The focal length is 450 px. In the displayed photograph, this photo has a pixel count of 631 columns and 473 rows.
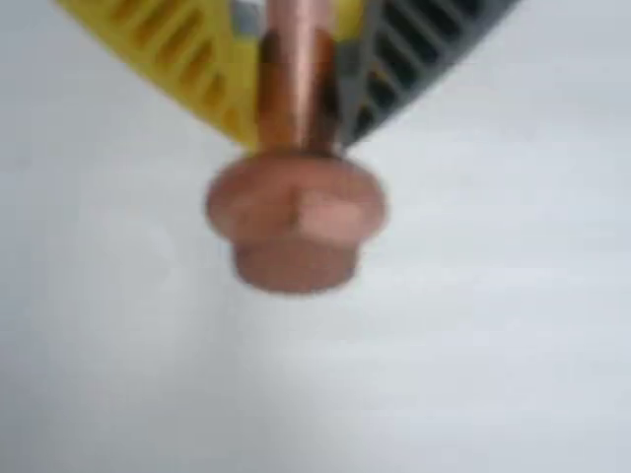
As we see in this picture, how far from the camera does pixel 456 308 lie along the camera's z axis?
174 mm

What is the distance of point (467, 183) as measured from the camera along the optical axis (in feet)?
0.514

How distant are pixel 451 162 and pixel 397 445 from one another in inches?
5.07

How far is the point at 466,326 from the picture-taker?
17.7 cm

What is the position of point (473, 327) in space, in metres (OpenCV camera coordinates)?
(0.067, 0.038, 0.177)

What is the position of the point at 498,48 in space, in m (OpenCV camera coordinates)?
(0.060, -0.057, 0.140)

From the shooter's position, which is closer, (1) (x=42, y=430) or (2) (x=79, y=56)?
(2) (x=79, y=56)

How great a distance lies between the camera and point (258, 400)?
0.193m

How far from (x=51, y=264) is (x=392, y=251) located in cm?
12.8

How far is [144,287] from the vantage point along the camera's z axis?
17.4 centimetres

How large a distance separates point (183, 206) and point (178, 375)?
7.5cm

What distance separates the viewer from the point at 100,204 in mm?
161

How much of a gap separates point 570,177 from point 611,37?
4.5cm

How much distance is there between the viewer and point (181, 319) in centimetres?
17.9

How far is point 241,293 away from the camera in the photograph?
175 millimetres

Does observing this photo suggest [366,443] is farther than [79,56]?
Yes

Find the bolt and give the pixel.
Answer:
(297,222)
